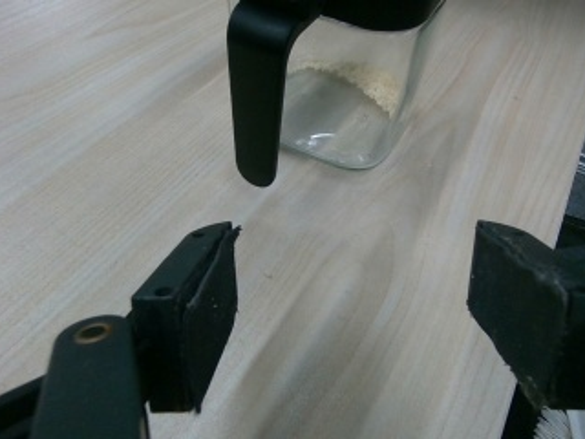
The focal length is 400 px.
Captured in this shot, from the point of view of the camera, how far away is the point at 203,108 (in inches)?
7.74

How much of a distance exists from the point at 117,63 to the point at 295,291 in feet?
0.529

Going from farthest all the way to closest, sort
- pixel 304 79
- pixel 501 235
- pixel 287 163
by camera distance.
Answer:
pixel 304 79 > pixel 287 163 > pixel 501 235

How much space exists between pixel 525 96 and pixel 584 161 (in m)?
1.028

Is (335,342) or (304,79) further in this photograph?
(304,79)

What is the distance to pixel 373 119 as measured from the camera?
193 mm

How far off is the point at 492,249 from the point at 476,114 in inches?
5.42

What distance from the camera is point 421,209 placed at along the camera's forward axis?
0.535 feet

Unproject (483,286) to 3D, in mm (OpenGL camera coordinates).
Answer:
(45, -16, -90)

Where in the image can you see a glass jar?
(346, 101)

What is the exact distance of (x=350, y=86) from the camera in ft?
0.680

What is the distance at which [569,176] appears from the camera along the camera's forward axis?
175 mm

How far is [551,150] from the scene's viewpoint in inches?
7.26

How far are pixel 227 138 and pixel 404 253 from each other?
0.313ft

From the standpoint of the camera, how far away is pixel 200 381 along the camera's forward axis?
7.4 centimetres

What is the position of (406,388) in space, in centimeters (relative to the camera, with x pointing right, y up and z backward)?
(3.6, -5.3, -12.2)

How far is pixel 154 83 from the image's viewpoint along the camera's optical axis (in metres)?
0.207

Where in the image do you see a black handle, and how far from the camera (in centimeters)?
[258,90], 11.7 centimeters

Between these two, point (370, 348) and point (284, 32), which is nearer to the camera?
point (284, 32)
